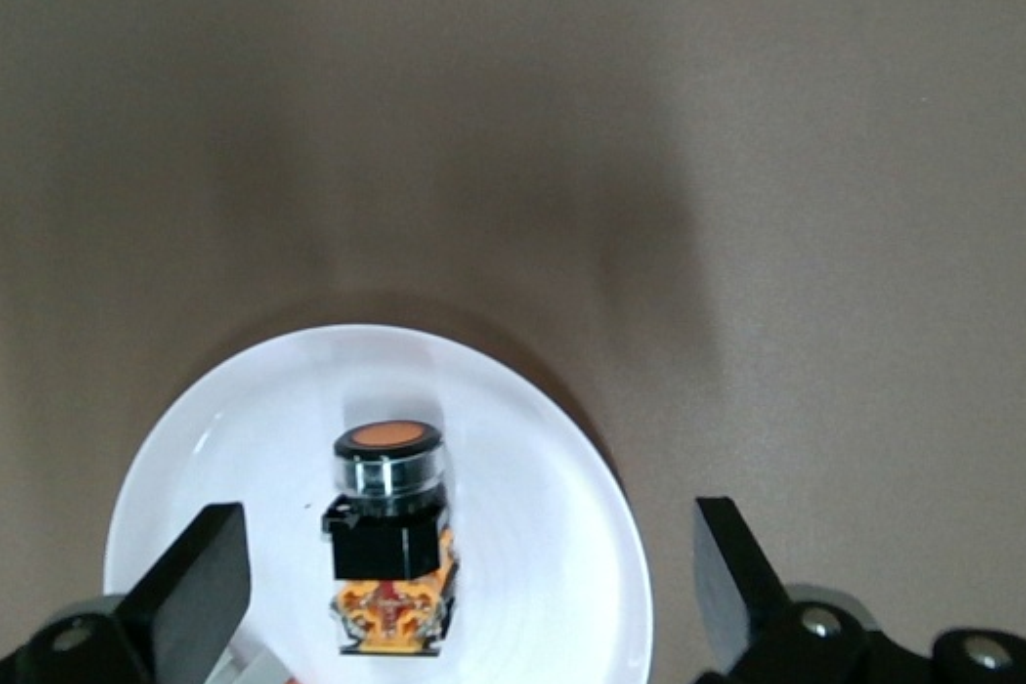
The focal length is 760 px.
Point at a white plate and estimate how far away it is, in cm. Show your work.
Location: (552, 610)
Edges: (114, 513), (628, 513)
Apparent size = 628 - 114 = 514 px
True size: about 17.4 cm
Distance = focal length * true size / apparent size = 760 * 17.4 / 514 = 25.7 cm
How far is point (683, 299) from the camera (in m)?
0.249
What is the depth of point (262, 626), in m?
0.267
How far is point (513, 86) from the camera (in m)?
0.255
